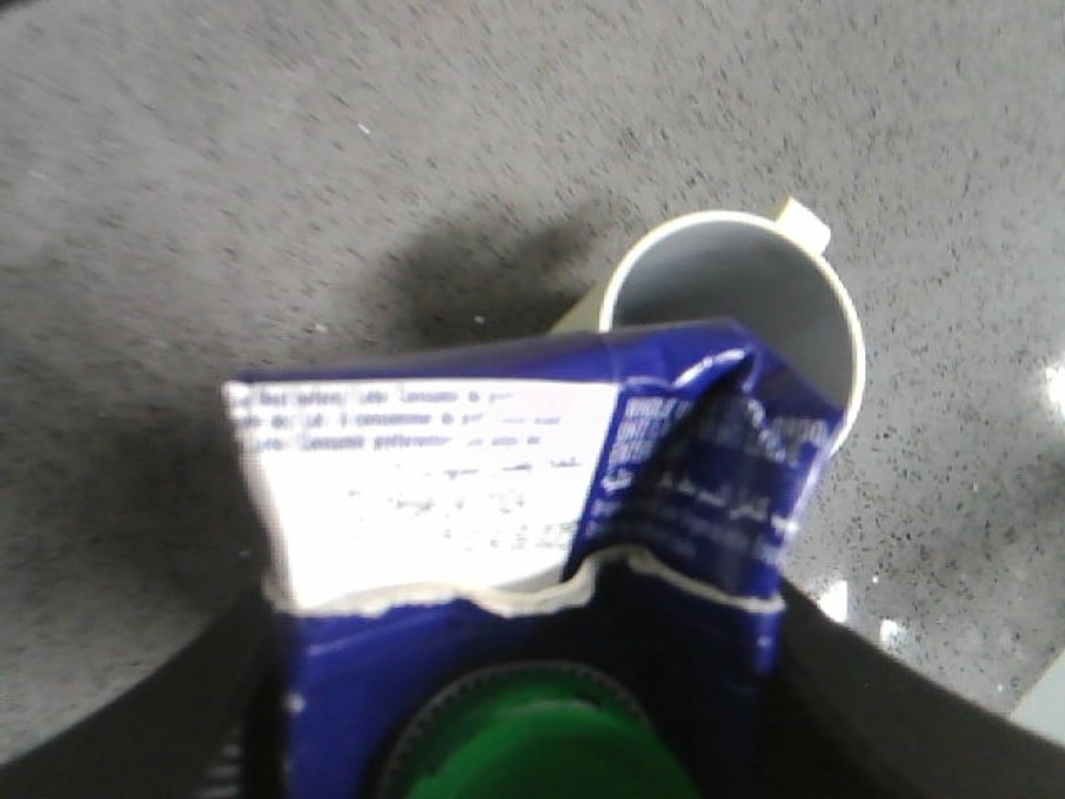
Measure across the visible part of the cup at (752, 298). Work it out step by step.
Real size ≈ 7.3 cm
Opposite edges: (633, 247), (864, 346)
Size in the image = sqrt((864 - 633)^2 + (346 - 247)^2) = 251 px
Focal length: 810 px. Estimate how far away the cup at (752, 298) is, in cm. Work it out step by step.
Distance from the camera = focal length * real size / size in the image = 810 * 7.3 / 251 = 23.6 cm
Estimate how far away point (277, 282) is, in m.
0.31
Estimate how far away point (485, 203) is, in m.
0.34
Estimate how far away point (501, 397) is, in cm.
7.3
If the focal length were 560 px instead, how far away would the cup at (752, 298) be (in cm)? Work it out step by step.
Distance from the camera = focal length * real size / size in the image = 560 * 7.3 / 251 = 16.3 cm
